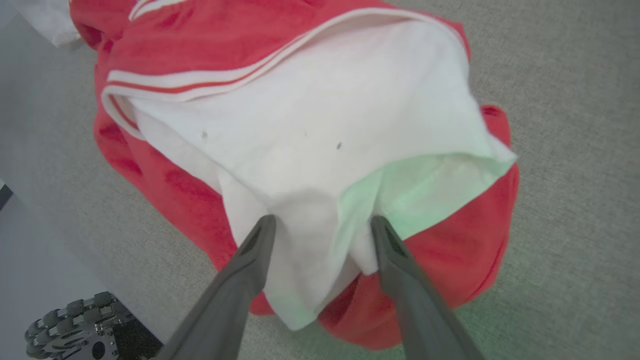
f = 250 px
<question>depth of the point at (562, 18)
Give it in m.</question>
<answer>0.144 m</answer>
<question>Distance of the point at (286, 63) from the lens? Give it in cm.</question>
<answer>11.3 cm</answer>
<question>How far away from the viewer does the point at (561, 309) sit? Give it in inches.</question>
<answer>4.0 in</answer>
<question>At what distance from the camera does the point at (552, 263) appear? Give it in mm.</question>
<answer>107 mm</answer>
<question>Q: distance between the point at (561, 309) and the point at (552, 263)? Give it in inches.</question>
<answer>0.8 in</answer>
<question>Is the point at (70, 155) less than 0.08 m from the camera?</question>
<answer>nope</answer>
